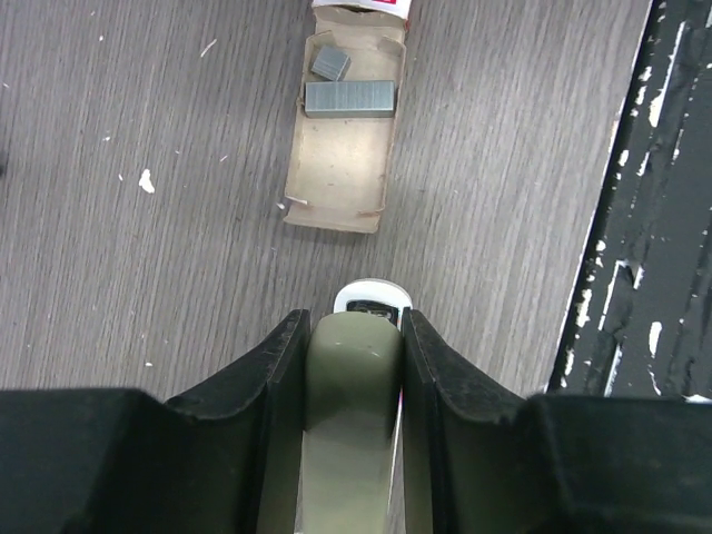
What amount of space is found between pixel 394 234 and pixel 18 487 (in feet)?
0.534

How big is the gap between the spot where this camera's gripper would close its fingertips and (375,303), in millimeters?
15

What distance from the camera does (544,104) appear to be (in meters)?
0.177

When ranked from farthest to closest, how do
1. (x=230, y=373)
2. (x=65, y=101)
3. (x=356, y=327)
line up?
1. (x=65, y=101)
2. (x=356, y=327)
3. (x=230, y=373)

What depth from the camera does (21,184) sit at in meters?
0.202

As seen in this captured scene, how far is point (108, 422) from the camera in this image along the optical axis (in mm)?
33

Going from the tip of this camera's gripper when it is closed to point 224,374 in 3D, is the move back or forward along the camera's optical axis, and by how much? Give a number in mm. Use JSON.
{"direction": "back", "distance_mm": 65}

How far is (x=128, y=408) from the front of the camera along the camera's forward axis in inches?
1.33

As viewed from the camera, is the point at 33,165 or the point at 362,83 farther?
the point at 33,165

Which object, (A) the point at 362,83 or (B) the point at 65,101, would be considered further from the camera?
(B) the point at 65,101

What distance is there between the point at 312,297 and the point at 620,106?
148 millimetres

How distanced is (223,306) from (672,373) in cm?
19.0

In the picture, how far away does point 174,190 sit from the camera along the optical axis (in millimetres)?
194

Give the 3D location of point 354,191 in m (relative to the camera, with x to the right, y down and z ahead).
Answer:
(-0.001, -0.032, 0.185)

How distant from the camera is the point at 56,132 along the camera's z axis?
199 mm

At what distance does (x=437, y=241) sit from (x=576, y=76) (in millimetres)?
87

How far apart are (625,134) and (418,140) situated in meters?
0.083

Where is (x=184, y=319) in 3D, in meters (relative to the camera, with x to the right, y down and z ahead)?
(-0.078, 0.023, 0.196)

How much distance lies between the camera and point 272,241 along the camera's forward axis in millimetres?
191

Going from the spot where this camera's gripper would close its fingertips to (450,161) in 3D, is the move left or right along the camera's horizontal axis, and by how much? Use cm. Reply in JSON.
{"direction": "right", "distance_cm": 4.1}

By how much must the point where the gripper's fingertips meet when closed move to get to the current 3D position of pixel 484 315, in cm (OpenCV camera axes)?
(5.6, 0.3, 3.3)

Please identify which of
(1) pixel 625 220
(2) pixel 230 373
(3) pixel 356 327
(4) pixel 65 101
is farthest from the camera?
(4) pixel 65 101

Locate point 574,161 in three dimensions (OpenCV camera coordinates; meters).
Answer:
(0.089, -0.044, 0.176)

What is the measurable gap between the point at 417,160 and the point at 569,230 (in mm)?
68

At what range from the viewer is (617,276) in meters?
0.176

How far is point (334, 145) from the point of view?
18.5 cm
